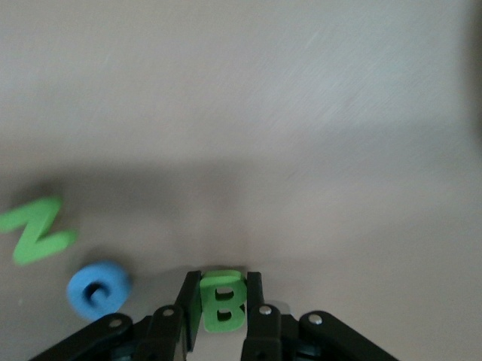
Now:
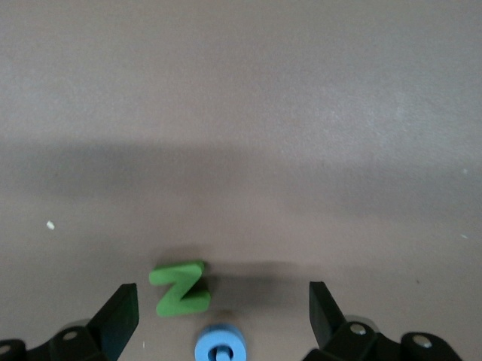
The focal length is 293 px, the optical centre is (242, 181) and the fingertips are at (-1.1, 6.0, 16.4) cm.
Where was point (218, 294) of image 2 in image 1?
[84, 229]
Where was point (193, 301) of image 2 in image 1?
[50, 241]
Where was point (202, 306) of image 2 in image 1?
[62, 243]
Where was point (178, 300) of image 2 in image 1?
[34, 242]
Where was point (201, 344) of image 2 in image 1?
[74, 284]
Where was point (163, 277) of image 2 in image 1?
[12, 221]
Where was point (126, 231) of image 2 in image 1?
out of view
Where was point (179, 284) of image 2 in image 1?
[31, 225]
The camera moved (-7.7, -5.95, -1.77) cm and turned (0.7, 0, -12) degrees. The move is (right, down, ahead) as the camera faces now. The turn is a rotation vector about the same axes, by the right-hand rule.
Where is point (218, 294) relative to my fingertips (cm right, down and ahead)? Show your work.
In image 1: (84, 229)
Lens distortion: small
Without the rotation = (84, 229) rotated by (-0.7, 0, 12) degrees = (77, 199)
Disparity in x = 77 - 218 = -141 px
Pixels from centre = 77 - 242 = -165 px
Depth = (focal length * move right - pixels from centre * move ahead) / disparity = (293 * (-7.7) - (-165) * (-1.77)) / (-141) = (-2256.1 - 292.05) / (-141) = -2548.15 / (-141) = 18.1 cm
Right of the camera = (x - centre x) * depth / focal length = (218 - 242) * 18.1 / 293 = -1.5 cm
Down from the camera = (y - centre y) * depth / focal length = (294 - 181) * 18.1 / 293 = 7.0 cm
From the fingertips = (right, down, depth) - fingertips = (-1.5, 7.0, 18.1) - (-1.1, 6.0, 16.4) = (-0.4, 1.0, 1.7) cm
Between the fingers? no
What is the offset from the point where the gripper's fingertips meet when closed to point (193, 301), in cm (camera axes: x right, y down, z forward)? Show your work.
In image 1: (50, 241)
Lens distortion: small
Without the rotation = (50, 241) rotated by (-0.7, 0, 12) degrees = (41, 203)
Disparity in x = 41 - 193 = -152 px
Pixels from centre = 41 - 242 = -201 px
Depth = (focal length * move right - pixels from centre * move ahead) / disparity = (293 * (-7.7) - (-201) * (-1.77)) / (-152) = (-2256.1 - 355.77) / (-152) = -2611.87 / (-152) = 17.2 cm
Right of the camera = (x - centre x) * depth / focal length = (193 - 242) * 17.2 / 293 = -2.9 cm
Down from the camera = (y - centre y) * depth / focal length = (301 - 181) * 17.2 / 293 = 7.0 cm
From the fingertips = (right, down, depth) - fingertips = (-2.9, 7.0, 17.2) - (-1.1, 6.0, 16.4) = (-1.8, 1.0, 0.8) cm
Between the fingers? maybe
